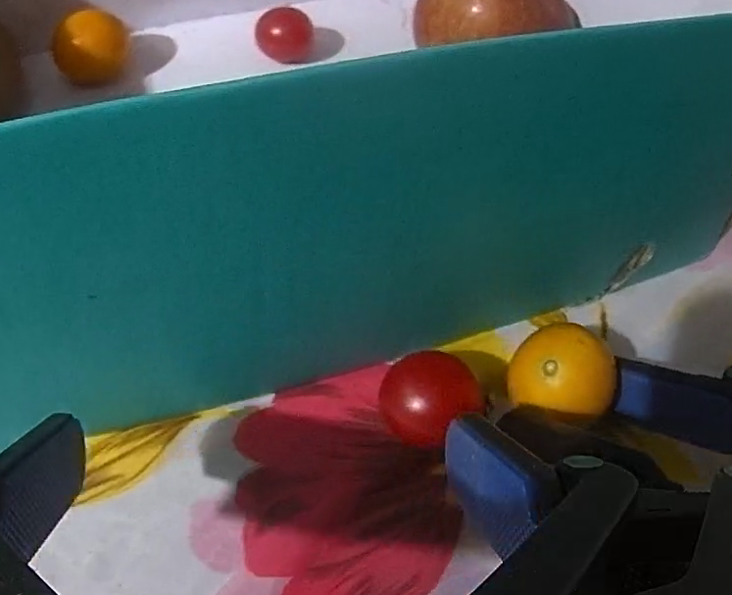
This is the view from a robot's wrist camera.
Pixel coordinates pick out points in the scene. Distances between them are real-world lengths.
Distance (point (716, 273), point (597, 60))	0.136 meters
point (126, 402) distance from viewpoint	0.184 meters
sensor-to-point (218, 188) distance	0.136 meters
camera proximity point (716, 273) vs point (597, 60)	Point (597, 60)
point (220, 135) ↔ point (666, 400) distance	0.133 meters
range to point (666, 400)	0.183 meters
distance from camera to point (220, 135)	0.127 meters
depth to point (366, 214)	0.158 meters
